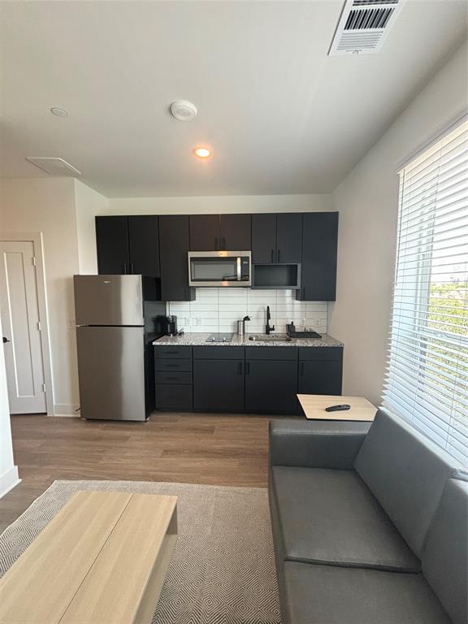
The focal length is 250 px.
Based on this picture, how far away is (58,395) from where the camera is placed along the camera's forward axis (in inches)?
118

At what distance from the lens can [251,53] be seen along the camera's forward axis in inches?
50.2

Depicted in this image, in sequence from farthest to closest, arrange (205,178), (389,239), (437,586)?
(205,178) → (389,239) → (437,586)

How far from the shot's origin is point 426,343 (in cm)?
145

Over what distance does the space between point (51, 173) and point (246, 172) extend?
2.06 meters

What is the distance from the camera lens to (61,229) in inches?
111

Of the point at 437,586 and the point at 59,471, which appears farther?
the point at 59,471

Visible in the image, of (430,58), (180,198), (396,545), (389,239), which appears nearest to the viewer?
(396,545)

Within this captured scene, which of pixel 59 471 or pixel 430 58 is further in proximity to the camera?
pixel 59 471

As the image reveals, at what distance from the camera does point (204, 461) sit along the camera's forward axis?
220 cm

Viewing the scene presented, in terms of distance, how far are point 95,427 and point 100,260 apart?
2.02m

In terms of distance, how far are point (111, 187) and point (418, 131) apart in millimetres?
3008

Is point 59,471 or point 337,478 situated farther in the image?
point 59,471

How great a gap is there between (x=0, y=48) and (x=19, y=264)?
222cm

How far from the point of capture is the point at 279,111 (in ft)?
5.54

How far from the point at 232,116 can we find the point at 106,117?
2.87 ft

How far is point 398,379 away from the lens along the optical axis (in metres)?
1.75

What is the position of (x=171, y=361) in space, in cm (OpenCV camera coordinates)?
(-75, 59, 301)

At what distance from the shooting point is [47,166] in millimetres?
2439

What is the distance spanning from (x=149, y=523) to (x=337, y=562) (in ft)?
2.73

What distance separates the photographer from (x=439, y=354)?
4.48ft

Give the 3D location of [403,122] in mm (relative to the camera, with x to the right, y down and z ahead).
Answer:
(1154, -1293, 1694)

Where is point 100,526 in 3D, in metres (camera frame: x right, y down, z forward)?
(-0.62, 1.00, 1.16)
